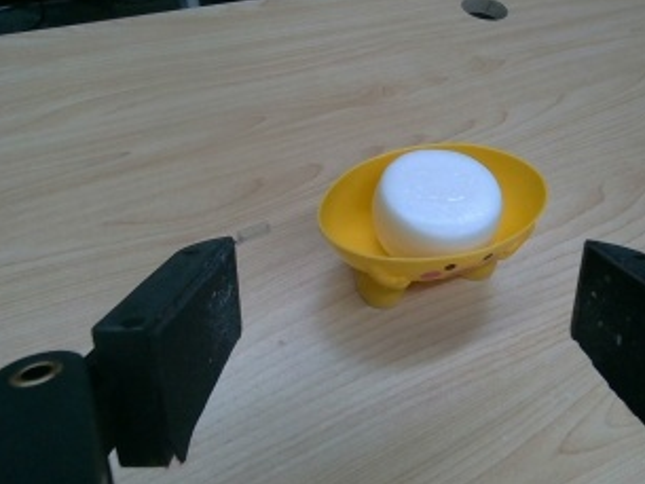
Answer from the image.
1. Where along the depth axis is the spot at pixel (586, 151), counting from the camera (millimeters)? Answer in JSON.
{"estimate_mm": 341}
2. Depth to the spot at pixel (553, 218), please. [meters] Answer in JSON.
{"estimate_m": 0.299}
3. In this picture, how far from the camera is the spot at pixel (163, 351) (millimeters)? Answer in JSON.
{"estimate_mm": 69}
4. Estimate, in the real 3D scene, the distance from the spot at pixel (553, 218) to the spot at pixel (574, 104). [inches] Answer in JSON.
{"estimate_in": 5.6}
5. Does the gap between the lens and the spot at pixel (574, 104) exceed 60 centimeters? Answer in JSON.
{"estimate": false}
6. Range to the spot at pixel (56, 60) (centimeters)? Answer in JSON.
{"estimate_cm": 38.7}
